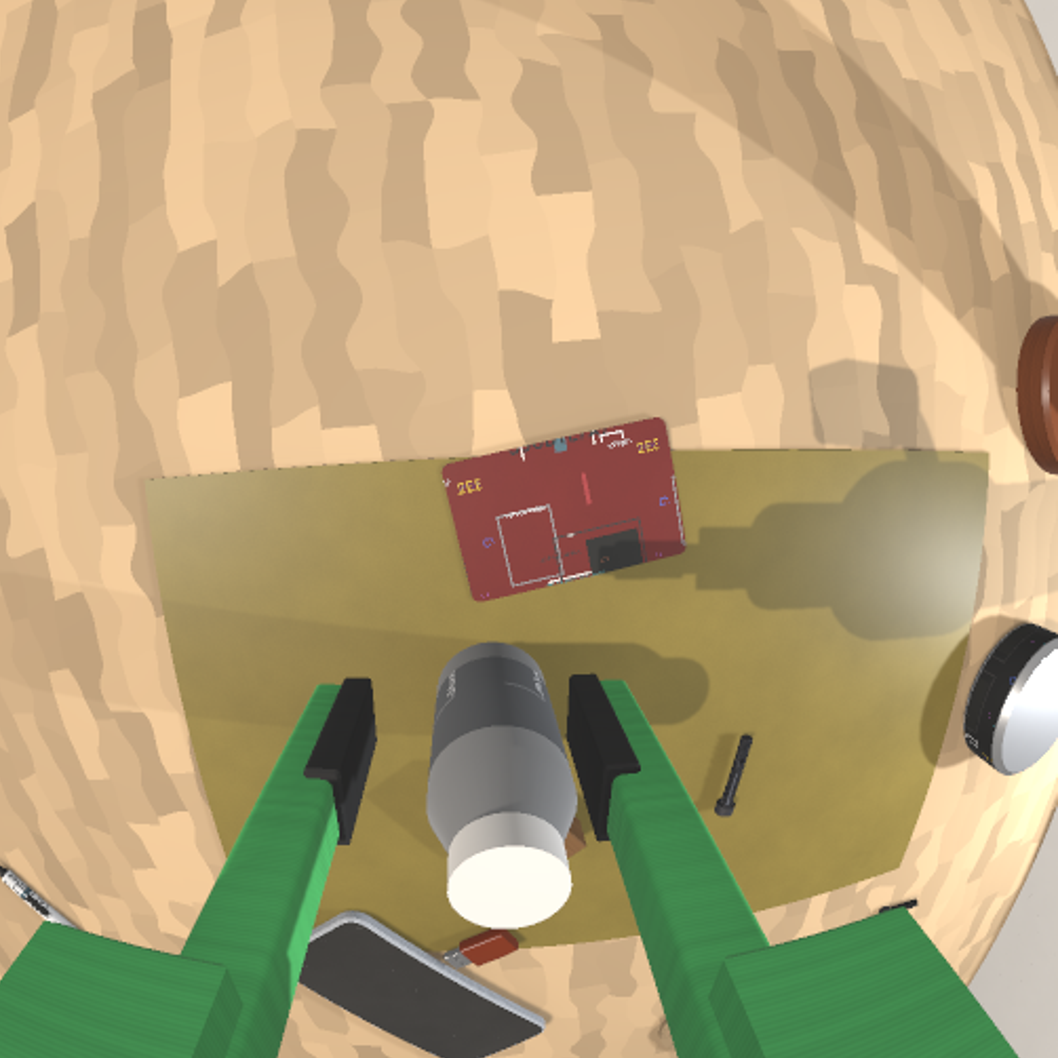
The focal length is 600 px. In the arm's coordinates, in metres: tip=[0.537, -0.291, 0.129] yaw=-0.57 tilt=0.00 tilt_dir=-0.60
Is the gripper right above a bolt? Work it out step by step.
Bolt: pixel (734, 778)
Going straight down, the gripper lands at: (468, 561)
Offset right in the image ≈ 0.120 m
Offset up in the image ≈ -0.105 m
Image right, in the arm's axes = (cos(yaw), sin(yaw)) = (cos(-0.57), sin(-0.57)) = (0.842, -0.540)
Image up, in the arm's axes = (-sin(yaw), cos(yaw)) = (0.540, 0.842)
Move = offset right × image right + offset up × image up = 0.120 × (0.842, -0.540) + (-0.105) × (0.540, 0.842) = (0.044, -0.153) m
New position = tip + move = (0.537, -0.291) + (0.044, -0.153) = (0.581, -0.444) m
Distance to move = √(0.044² + (-0.153)²) = 0.159 m
Lined up (within 0.02 m)? 0.159 ≥ 0.02, so no
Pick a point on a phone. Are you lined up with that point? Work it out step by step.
Phone: pixel (409, 991)
Going straight down, the gripper lands at: (468, 561)
Offset right in the image ≈ -0.037 m
Offset up in the image ≈ -0.248 m
Image right, in the arm's axes = (cos(yaw), sin(yaw)) = (cos(-0.57), sin(-0.57)) = (0.842, -0.540)
Image up, in the arm's axes = (-sin(yaw), cos(yaw)) = (0.540, 0.842)
Move = offset right × image right + offset up × image up = -0.037 × (0.842, -0.540) + (-0.248) × (0.540, 0.842) = (-0.165, -0.189) m
New position = tip + move = (0.537, -0.291) + (-0.165, -0.189) = (0.372, -0.480) m
Distance to move = √((-0.165)² + (-0.189)²) = 0.251 m
Lined up (within 0.02 m)? 0.251 ≥ 0.02, so no
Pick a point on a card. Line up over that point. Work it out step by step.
Card: pixel (565, 508)
Going straight down, the gripper lands at: (468, 561)
Offset right in the image ≈ 0.037 m
Offset up in the image ≈ 0.020 m
Image right, in the arm's axes = (cos(yaw), sin(yaw)) = (cos(-0.57), sin(-0.57)) = (0.842, -0.540)
Image up, in the arm's axes = (-sin(yaw), cos(yaw)) = (0.540, 0.842)
Move = offset right × image right + offset up × image up = 0.037 × (0.842, -0.540) + 0.020 × (0.540, 0.842) = (0.042, -0.003) m
New position = tip + move = (0.537, -0.291) + (0.042, -0.003) = (0.579, -0.294) m
Distance to move = √(0.042² + (-0.003)²) = 0.042 m
Lined up before the move (within 0.02 m)? 0.042 ≥ 0.02, so no
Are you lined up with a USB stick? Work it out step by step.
USB stick: pixel (483, 949)
Going straight down, the gripper lands at: (468, 561)
Offset right in the image ≈ 0.004 m
Offset up in the image ≈ -0.206 m
Image right, in the arm's axes = (cos(yaw), sin(yaw)) = (cos(-0.57), sin(-0.57)) = (0.842, -0.540)
Image up, in the arm's axes = (-sin(yaw), cos(yaw)) = (0.540, 0.842)
Move = offset right × image right + offset up × image up = 0.004 × (0.842, -0.540) + (-0.206) × (0.540, 0.842) = (-0.108, -0.176) m
New position = tip + move = (0.537, -0.291) + (-0.108, -0.176) = (0.429, -0.467) m
Distance to move = √((-0.108)² + (-0.176)²) = 0.206 m
Lined up (within 0.02 m)? 0.206 ≥ 0.02, so no
